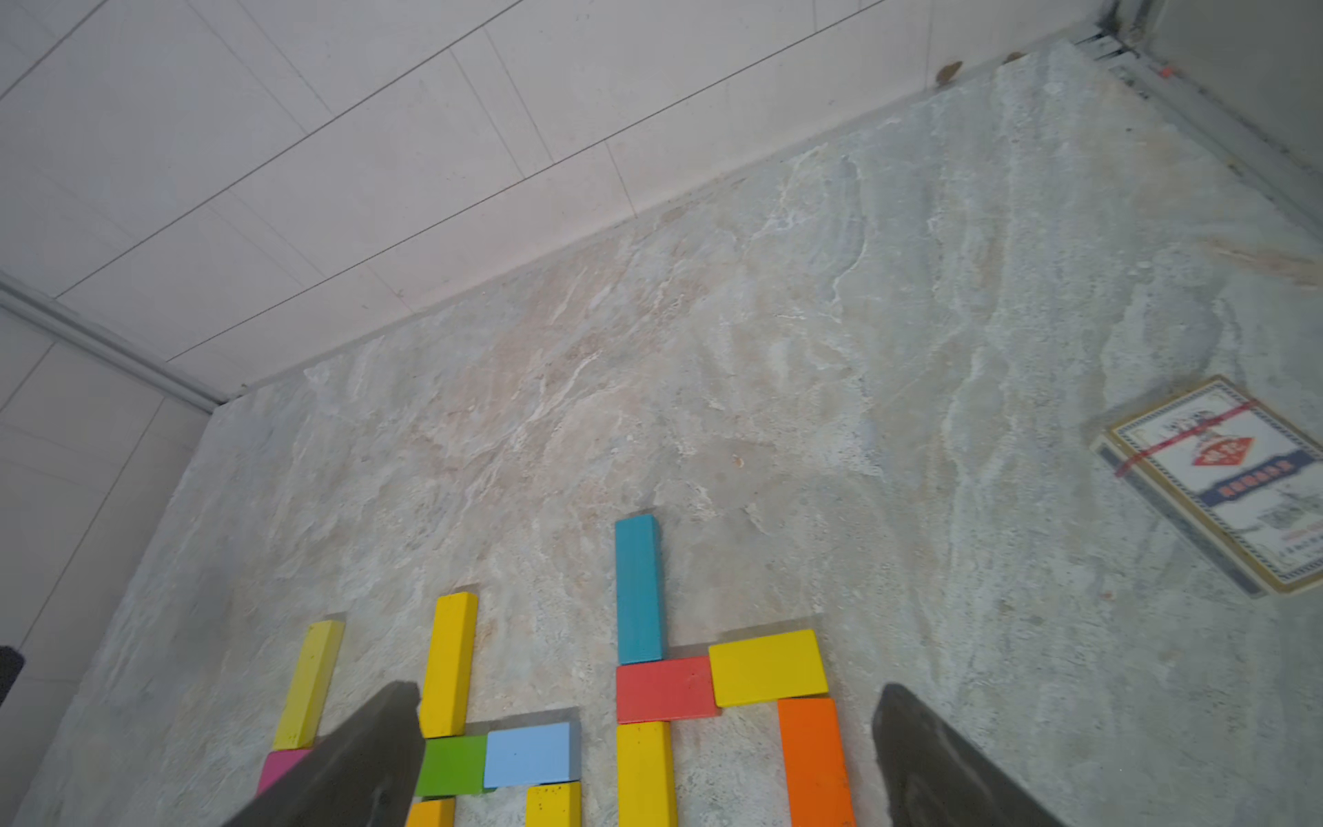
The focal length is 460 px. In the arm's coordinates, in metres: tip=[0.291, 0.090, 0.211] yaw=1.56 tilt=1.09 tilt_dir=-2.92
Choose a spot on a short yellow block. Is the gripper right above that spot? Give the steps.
Short yellow block: at (443, 710)
Spot straight below the gripper: (788, 741)
Gap right in the picture ≈ -0.232 m
Gap up in the picture ≈ 0.016 m
Picture right, in the arm's axes = (cos(yaw), sin(yaw)) = (cos(1.56), sin(1.56)) = (0.011, 1.000)
Picture up, in the arm's axes = (-sin(yaw), cos(yaw)) = (-1.000, 0.011)
Move = gap right × picture right + gap up × picture up = -0.232 × (0.011, 1.000) + 0.016 × (-1.000, 0.011) = (-0.019, -0.232) m
Target = tip + move = (0.291, 0.090) + (-0.019, -0.232) = (0.272, -0.142) m
Length of the move = √((-0.019)² + (-0.232)²) = 0.233 m
Lined up (within 0.02 m)? 0.233 ≥ 0.02, so no
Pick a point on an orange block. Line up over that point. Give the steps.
Orange block: at (810, 728)
Spot straight below the gripper: (788, 741)
Gap right in the picture ≈ 0.012 m
Gap up in the picture ≈ 0.005 m
Picture right, in the arm's axes = (cos(yaw), sin(yaw)) = (cos(1.56), sin(1.56)) = (0.011, 1.000)
Picture up, in the arm's axes = (-sin(yaw), cos(yaw)) = (-1.000, 0.011)
Move = gap right × picture right + gap up × picture up = 0.012 × (0.011, 1.000) + 0.005 × (-1.000, 0.011) = (-0.005, 0.012) m
Target = tip + move = (0.291, 0.090) + (-0.005, 0.012) = (0.286, 0.102) m
Length of the move = √((-0.005)² + 0.012²) = 0.013 m
Already lined up (within 0.02 m)? 0.013 < 0.02, so yes
